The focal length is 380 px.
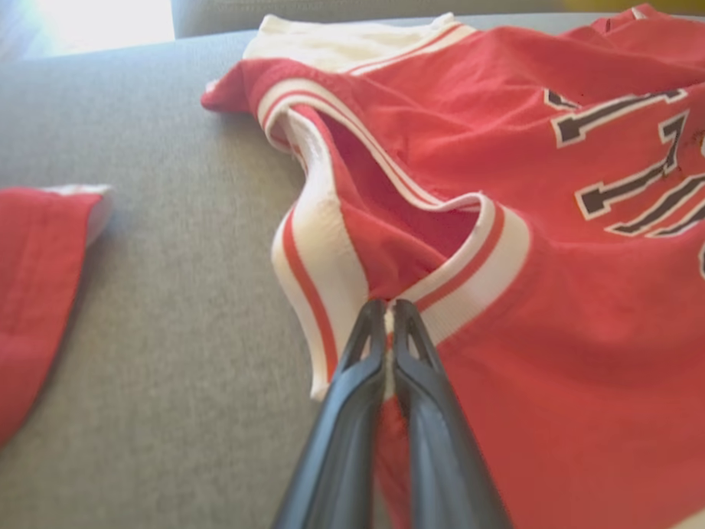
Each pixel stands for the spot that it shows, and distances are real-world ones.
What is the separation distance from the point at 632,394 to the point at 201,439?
0.121m

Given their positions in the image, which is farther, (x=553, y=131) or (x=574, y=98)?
(x=574, y=98)

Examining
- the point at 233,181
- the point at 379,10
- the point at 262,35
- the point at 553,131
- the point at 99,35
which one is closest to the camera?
the point at 553,131

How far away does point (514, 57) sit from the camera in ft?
0.547

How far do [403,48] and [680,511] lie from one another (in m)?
0.225

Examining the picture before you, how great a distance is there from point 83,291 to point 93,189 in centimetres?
3.8

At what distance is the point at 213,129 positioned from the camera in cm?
18.2

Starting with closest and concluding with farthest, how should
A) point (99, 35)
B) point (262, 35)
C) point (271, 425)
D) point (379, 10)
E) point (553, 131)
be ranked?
point (271, 425) < point (553, 131) < point (262, 35) < point (379, 10) < point (99, 35)

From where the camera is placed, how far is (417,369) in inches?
3.10

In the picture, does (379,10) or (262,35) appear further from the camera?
(379,10)

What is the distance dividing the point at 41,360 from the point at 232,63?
18.9cm

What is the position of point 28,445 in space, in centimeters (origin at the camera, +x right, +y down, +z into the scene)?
(-8.5, 4.8, 10.2)

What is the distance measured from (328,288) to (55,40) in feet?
4.619

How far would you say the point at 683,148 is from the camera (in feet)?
0.470

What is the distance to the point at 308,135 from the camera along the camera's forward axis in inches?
4.93

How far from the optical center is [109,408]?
107 mm

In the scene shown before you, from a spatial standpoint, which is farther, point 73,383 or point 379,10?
point 379,10

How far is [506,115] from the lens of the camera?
148 mm

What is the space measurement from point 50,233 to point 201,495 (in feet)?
0.308

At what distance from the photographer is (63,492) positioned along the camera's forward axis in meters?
0.096

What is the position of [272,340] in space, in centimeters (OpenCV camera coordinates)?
(-2.4, 2.3, 11.8)

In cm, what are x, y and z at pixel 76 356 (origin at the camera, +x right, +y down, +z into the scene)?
(-8.1, 2.7, 11.6)

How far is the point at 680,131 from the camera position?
0.138 m
